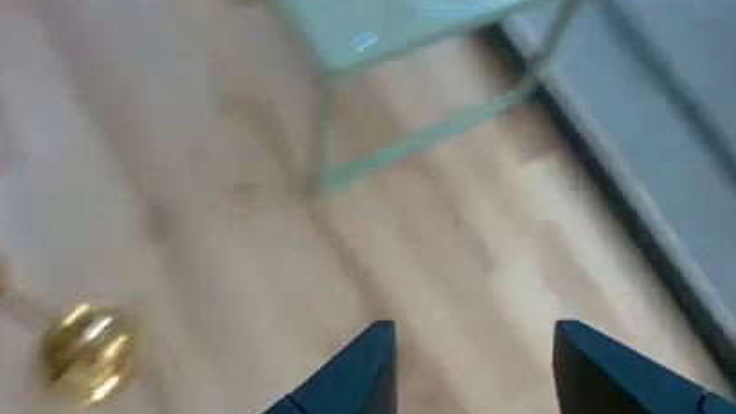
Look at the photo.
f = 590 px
Input: I need the distance between the fingertips and the brass holder at 89,330. Measure in m. Just the number.
Output: 0.382
